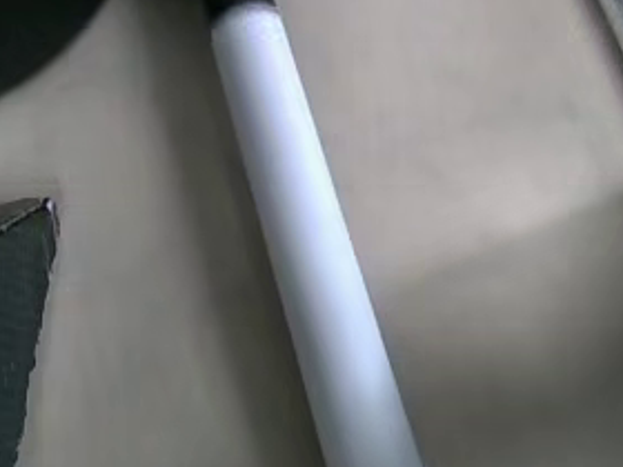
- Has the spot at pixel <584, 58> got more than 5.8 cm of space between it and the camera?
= yes
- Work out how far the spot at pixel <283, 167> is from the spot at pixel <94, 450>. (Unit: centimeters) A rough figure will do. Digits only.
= 4
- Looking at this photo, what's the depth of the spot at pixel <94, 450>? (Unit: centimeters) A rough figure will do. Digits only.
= 9
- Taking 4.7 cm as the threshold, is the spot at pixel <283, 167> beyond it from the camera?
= yes
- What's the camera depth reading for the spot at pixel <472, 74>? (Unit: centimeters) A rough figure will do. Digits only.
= 11
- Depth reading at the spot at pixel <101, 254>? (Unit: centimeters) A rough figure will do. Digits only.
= 10
